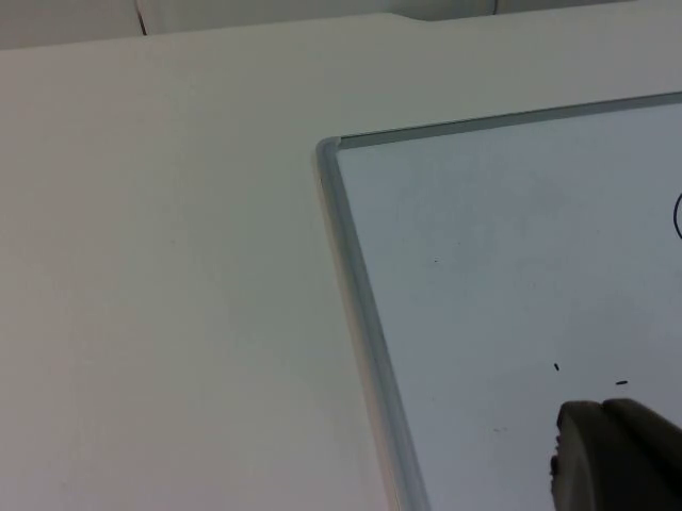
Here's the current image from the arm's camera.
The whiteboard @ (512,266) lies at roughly 48.7 cm from the camera.
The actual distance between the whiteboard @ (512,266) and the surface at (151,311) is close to 26.3 cm.
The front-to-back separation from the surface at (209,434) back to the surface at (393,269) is 8.4 cm.
